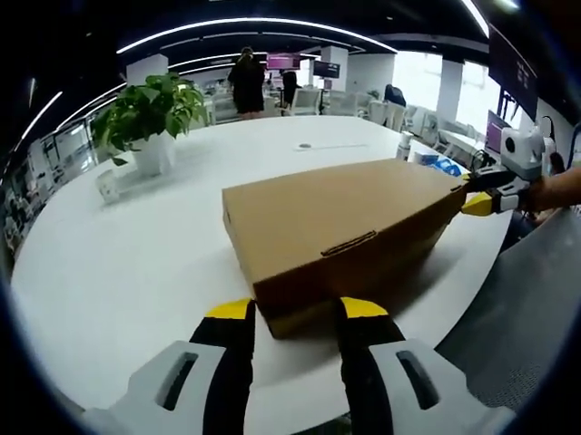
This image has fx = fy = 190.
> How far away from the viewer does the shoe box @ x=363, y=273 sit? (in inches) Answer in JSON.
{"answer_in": 4.8}
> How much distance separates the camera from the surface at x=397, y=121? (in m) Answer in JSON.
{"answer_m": 3.491}
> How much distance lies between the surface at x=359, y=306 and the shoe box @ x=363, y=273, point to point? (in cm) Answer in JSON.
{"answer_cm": 3.3}
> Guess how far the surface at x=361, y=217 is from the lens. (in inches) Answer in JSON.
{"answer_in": 4.8}
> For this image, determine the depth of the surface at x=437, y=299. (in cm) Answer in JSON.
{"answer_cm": 19.1}
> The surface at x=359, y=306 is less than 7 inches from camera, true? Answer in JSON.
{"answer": true}
